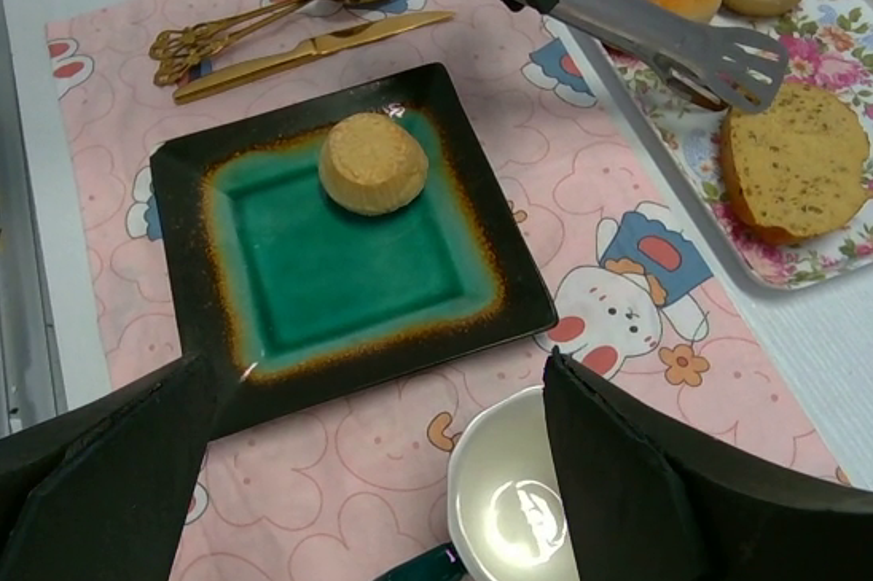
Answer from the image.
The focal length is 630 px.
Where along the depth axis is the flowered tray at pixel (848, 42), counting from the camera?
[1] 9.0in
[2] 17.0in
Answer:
[2]
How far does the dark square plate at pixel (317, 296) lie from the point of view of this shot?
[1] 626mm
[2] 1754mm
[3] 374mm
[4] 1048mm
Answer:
[3]
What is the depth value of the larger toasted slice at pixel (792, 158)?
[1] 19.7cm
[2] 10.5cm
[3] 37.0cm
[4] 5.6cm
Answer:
[3]
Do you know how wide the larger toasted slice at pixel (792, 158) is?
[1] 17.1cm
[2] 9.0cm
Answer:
[2]
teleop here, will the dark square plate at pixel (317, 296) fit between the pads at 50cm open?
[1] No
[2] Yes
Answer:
[2]
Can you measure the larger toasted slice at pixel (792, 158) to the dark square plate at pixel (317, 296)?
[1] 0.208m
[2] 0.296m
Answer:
[2]
